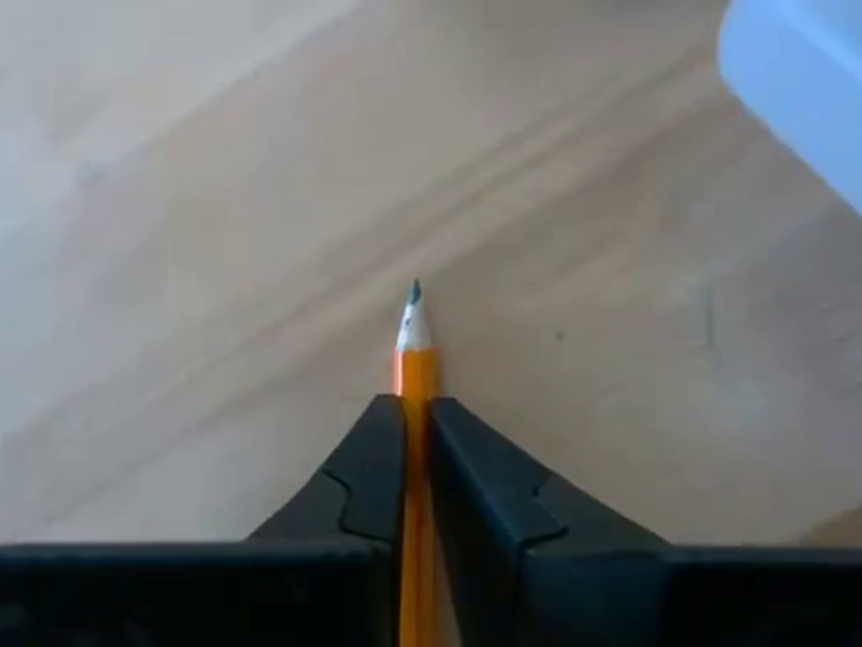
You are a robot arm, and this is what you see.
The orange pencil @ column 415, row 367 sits 2.0cm from the gripper's fingertips.
